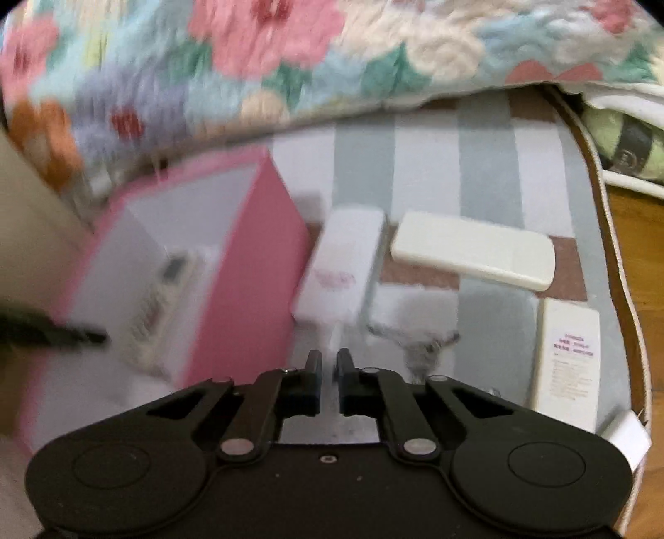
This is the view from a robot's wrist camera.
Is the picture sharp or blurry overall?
Somewhat blurry
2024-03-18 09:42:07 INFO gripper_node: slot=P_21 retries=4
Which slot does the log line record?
P_21
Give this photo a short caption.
Gripper above assorted objects on a mat
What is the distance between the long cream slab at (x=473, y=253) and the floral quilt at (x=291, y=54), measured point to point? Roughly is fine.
243 millimetres
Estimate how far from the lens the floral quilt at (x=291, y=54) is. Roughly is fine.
226 millimetres
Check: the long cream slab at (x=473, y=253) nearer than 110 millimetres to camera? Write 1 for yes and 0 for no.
0
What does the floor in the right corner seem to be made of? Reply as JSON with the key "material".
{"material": "wood"}
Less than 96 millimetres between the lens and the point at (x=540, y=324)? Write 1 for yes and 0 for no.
0
